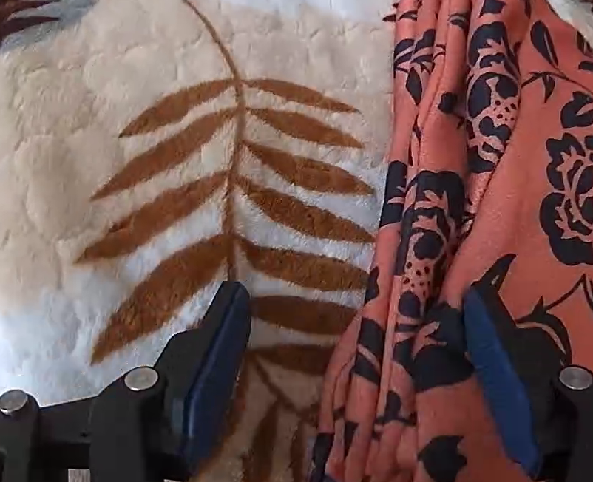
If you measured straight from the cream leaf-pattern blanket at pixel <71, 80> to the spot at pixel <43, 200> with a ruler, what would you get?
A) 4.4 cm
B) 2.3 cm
A
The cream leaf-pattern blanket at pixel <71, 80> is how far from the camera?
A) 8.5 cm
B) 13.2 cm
B
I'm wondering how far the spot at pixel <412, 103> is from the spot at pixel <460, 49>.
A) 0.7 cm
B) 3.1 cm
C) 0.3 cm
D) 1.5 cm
B
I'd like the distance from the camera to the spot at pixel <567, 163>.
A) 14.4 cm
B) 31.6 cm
A
